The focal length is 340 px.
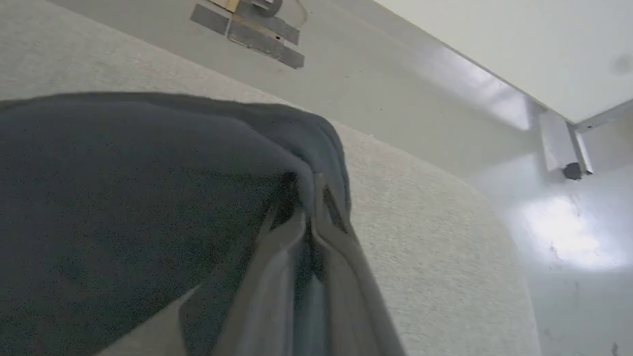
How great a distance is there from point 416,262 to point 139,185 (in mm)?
182

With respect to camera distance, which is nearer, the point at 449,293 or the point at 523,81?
the point at 449,293

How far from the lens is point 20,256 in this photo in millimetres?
136

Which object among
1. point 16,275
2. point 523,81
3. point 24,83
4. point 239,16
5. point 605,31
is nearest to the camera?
point 16,275

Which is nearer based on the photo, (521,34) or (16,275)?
(16,275)

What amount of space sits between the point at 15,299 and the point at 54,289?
0.014 metres

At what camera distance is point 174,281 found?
0.522 feet

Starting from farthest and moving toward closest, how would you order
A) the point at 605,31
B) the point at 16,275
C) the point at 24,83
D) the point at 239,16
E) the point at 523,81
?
the point at 523,81, the point at 605,31, the point at 239,16, the point at 24,83, the point at 16,275

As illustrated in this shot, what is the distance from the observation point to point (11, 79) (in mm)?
155

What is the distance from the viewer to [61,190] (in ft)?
0.471

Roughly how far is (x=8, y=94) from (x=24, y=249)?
7.9 centimetres

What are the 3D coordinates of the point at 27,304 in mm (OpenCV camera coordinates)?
(-121, 53, 135)

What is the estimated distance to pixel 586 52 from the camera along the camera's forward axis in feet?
2.984

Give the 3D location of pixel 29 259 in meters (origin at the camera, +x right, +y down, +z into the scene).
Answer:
(-0.123, 0.036, 0.138)

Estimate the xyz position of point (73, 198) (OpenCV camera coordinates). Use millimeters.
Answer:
(-110, 10, 146)

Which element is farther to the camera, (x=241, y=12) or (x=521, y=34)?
(x=521, y=34)

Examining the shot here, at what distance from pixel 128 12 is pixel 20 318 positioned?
624 mm

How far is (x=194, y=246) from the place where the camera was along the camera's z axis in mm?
156

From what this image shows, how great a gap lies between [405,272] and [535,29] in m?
0.914

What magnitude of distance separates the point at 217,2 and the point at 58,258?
2.078 ft

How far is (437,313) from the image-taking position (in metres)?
0.234

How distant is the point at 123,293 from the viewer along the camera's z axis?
0.505ft

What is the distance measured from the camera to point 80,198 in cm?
14.7
